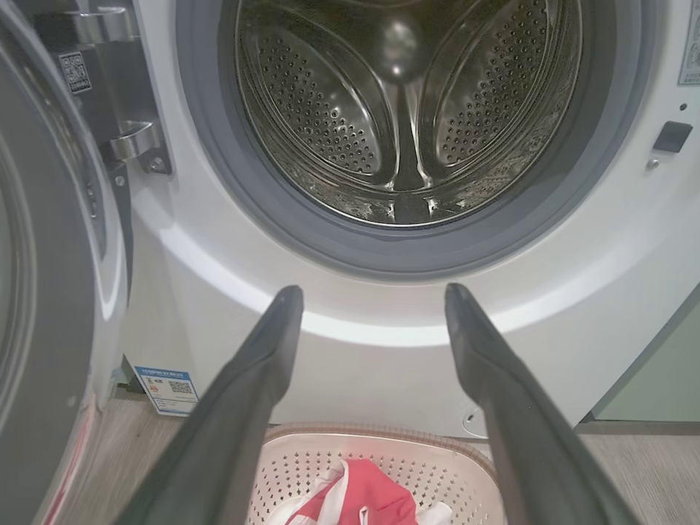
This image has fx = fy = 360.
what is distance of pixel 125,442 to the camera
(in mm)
557 millimetres.

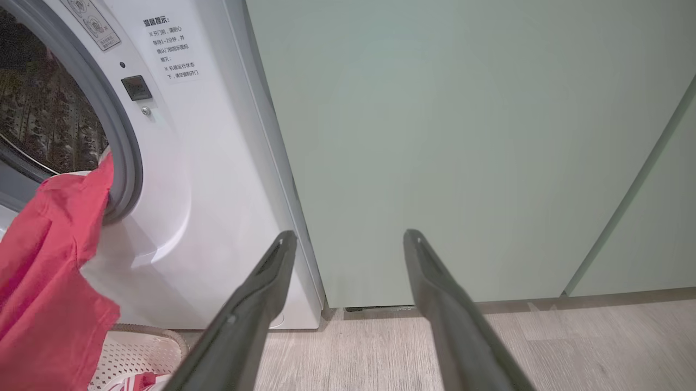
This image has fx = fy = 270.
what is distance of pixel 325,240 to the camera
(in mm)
389 millimetres.

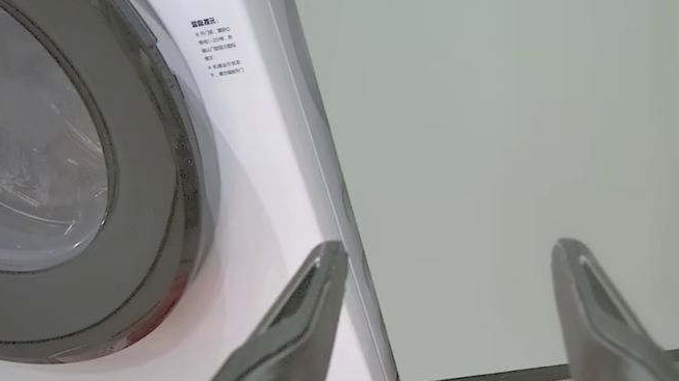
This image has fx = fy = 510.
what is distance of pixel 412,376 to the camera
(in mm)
629 millimetres.

